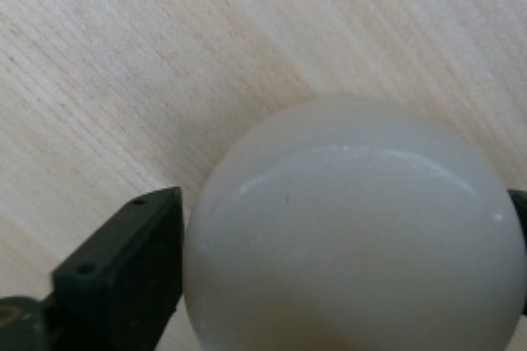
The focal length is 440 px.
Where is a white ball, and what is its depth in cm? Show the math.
Position in the image: (355, 249)
Edge pixels: (185, 261), (525, 261)
Apparent span = 525 - 185 = 340 px
Actual span ≈ 6.2 cm
Distance from the camera = focal length × actual span / apparent span = 440 × 6.2 / 340 = 8.0 cm
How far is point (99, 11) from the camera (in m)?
0.097
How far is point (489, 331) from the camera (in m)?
0.079
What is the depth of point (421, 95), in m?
0.102
